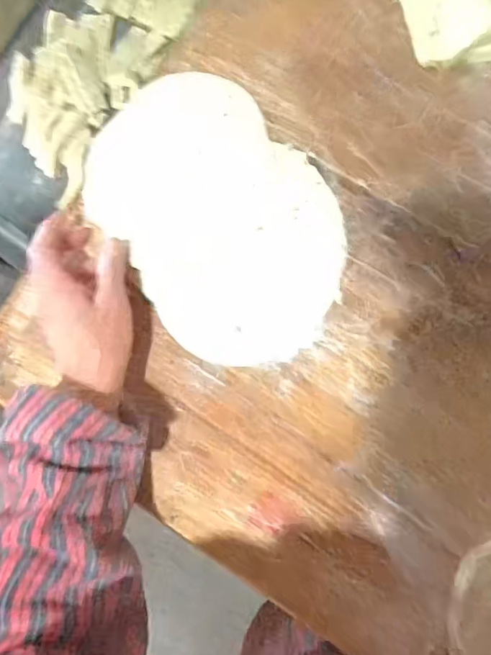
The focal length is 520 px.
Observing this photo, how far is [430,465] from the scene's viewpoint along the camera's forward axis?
389 mm

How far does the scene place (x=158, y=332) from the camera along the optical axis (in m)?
0.43

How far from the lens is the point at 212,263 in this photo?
415mm

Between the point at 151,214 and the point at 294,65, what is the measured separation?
0.591ft

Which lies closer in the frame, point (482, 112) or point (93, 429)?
point (93, 429)

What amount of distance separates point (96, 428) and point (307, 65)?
0.34 metres

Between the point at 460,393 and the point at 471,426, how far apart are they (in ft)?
0.08

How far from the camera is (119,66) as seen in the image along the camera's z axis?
795 millimetres

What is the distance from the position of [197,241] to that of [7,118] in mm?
581

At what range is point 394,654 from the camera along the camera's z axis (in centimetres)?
37.2

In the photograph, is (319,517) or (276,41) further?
(276,41)

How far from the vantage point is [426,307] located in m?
0.40

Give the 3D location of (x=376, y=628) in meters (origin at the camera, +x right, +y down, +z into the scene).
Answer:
(0.096, 0.220, 0.377)

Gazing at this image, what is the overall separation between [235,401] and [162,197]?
0.568ft

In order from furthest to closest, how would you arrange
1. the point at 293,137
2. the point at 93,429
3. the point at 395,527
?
the point at 293,137 → the point at 395,527 → the point at 93,429

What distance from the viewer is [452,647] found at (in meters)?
0.36

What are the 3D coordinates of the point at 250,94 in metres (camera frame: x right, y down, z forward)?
(0.004, -0.196, 0.434)

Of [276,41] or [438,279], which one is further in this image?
[276,41]

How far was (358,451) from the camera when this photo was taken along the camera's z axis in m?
0.40

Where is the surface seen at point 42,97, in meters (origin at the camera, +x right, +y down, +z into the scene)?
(-0.300, -0.341, 0.765)

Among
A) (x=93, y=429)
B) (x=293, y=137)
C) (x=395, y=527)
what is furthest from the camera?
(x=293, y=137)

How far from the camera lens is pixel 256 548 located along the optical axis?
39.5cm

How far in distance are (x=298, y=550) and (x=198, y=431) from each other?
0.389 feet
